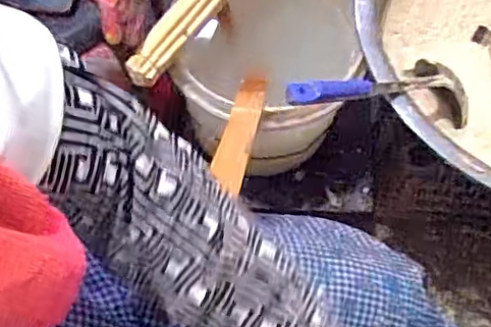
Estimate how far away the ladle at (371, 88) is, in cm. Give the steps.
Edges: (286, 87), (468, 112)
Physical size ≈ 20.7 cm
Apparent size = √((468 − 286)² + (112 − 87)²) = 184 px
Focal length ≈ 610 px
Distance = focal length × physical size ÷ apparent size = 610 × 20.7 ÷ 184 = 68.6 cm
